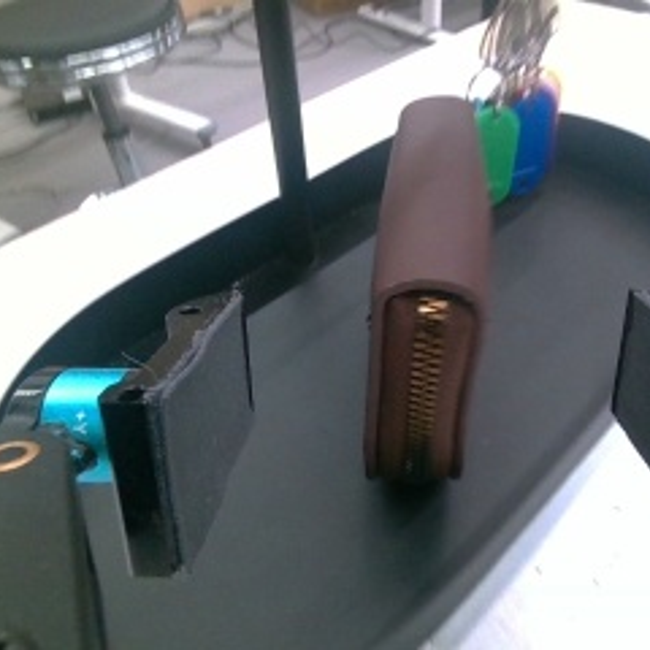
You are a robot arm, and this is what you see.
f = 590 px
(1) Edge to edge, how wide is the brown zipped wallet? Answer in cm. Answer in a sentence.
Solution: That'd be about 2.3 cm.
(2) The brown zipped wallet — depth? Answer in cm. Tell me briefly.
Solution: 11.9 cm.
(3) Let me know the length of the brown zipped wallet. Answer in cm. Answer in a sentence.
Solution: I'd say 11.6 cm.
